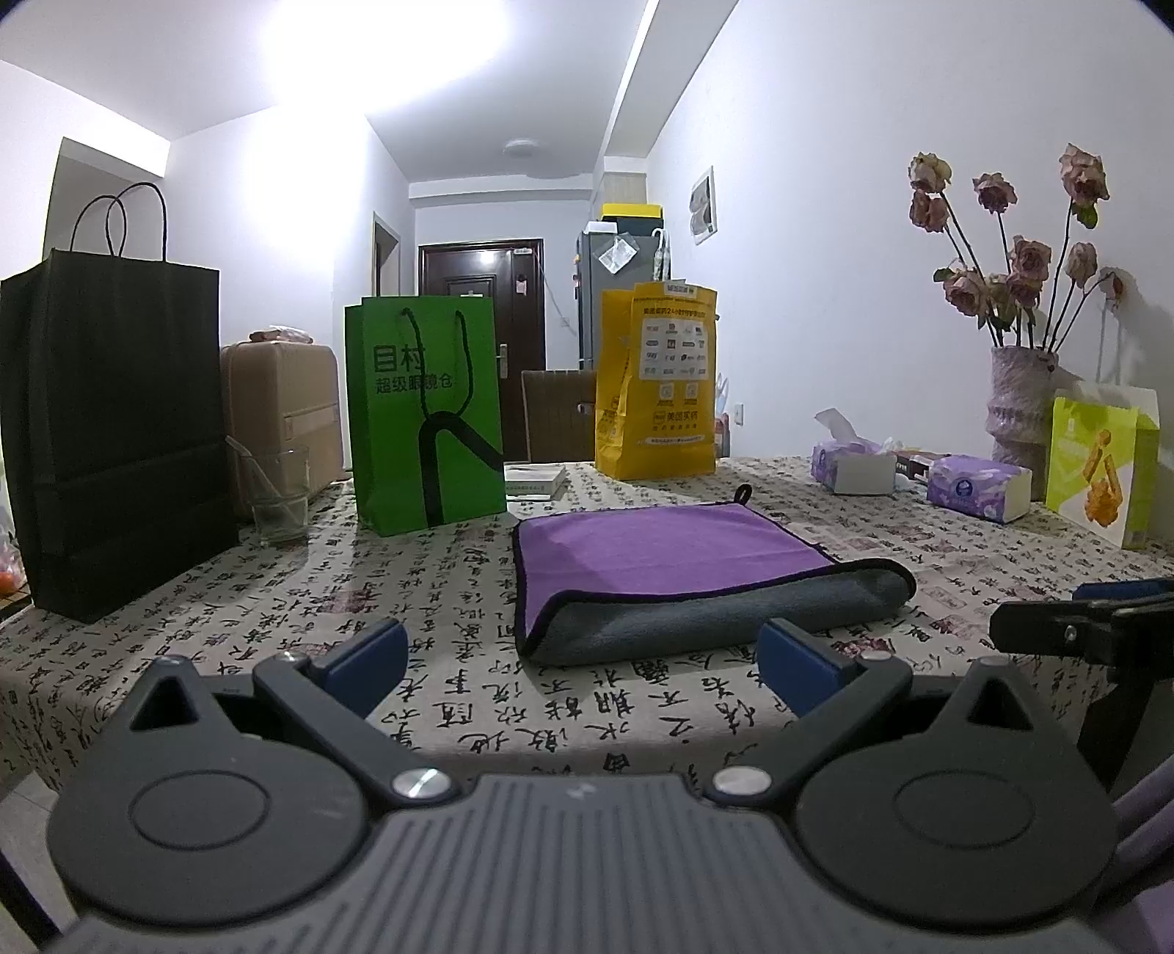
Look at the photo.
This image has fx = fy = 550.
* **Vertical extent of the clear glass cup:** 9.5cm.
